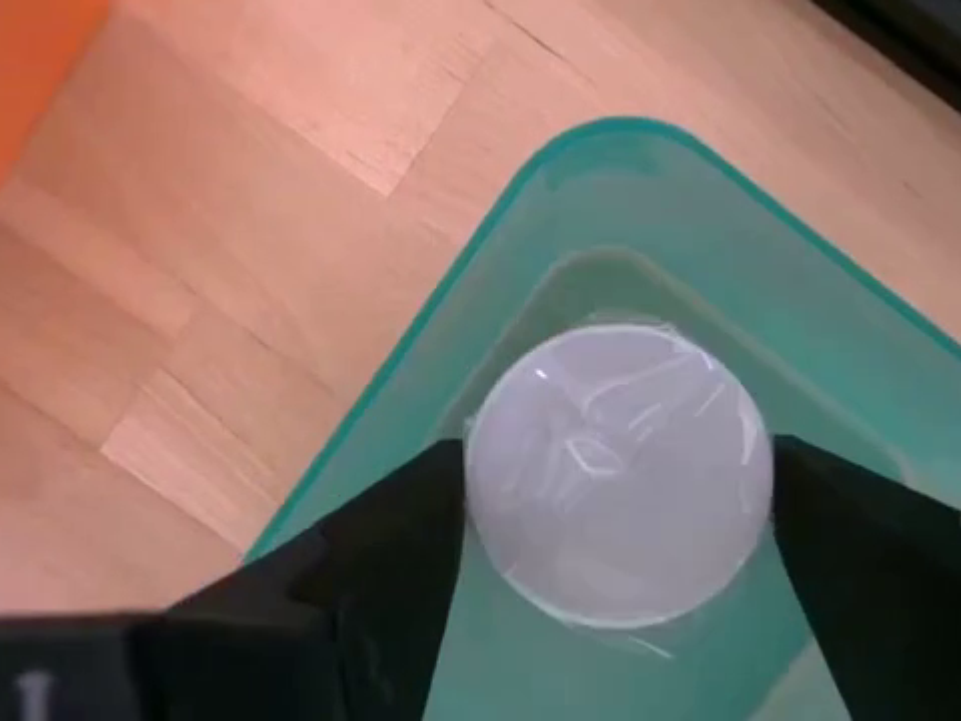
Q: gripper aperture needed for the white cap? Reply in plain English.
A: Around 1.7 inches across.
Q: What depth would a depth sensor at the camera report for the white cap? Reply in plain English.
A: Roughly 3.4 inches.
